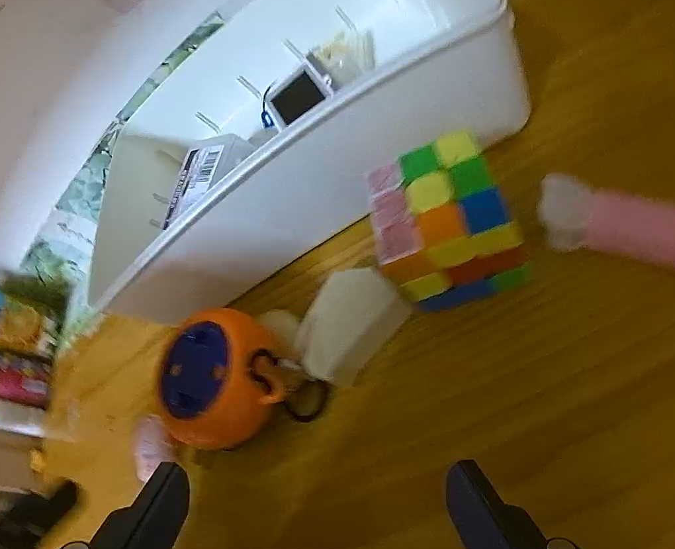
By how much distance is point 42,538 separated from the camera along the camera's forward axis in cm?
12.2

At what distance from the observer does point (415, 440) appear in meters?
0.180

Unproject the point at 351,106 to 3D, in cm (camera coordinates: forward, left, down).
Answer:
(17.3, -0.7, -7.6)

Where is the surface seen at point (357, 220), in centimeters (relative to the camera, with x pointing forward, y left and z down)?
(25.0, -1.2, -3.3)

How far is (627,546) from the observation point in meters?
0.108

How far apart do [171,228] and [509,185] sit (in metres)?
0.182

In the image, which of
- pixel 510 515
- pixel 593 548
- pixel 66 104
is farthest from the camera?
pixel 66 104

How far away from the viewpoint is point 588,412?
0.469ft

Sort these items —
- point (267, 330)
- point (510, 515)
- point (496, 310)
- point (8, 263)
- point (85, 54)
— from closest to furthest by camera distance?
point (510, 515) < point (496, 310) < point (267, 330) < point (85, 54) < point (8, 263)

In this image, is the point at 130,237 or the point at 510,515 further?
the point at 130,237

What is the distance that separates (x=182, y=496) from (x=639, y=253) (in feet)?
0.633

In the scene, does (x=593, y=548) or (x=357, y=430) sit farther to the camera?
(x=357, y=430)

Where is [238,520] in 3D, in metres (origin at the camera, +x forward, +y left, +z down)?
(0.216, 0.062, 0.151)

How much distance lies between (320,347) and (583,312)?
0.128 m

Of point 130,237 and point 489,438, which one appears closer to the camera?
point 489,438

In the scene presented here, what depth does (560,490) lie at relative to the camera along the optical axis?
0.445ft

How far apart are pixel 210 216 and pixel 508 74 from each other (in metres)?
0.168

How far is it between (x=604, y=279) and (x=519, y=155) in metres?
0.086

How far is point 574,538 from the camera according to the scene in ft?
0.401

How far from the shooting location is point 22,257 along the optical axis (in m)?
0.457

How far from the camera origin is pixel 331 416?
0.692 ft

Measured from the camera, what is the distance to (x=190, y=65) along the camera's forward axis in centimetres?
34.4

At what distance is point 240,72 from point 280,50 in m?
0.044
